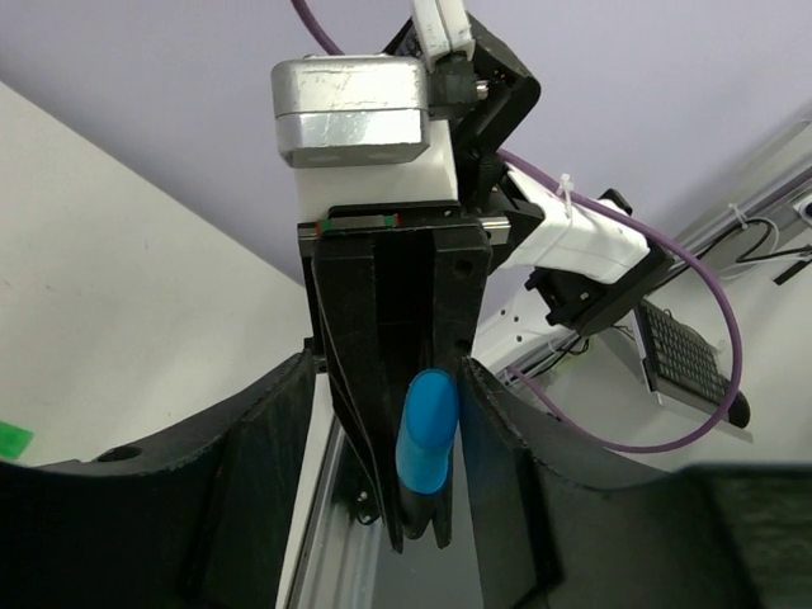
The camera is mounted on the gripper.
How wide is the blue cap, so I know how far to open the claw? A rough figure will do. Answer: That'd be about 15mm.
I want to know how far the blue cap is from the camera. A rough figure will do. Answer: 139mm, roughly.
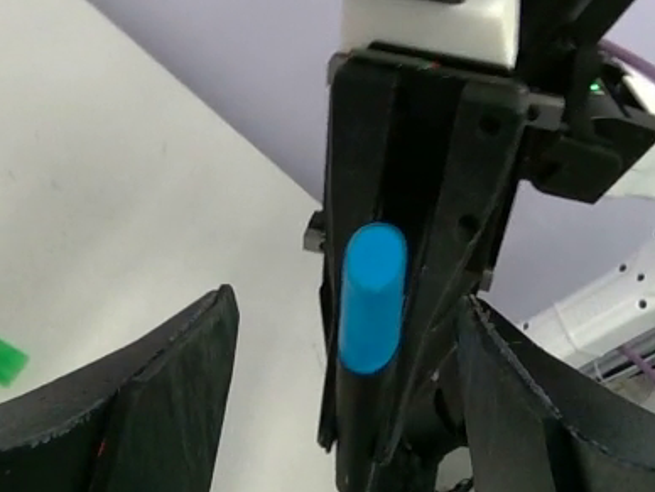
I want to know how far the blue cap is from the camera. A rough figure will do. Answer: 168mm, roughly.
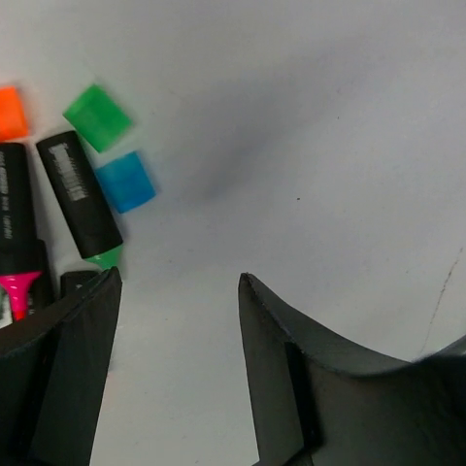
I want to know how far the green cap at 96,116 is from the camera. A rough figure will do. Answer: 218mm, roughly.
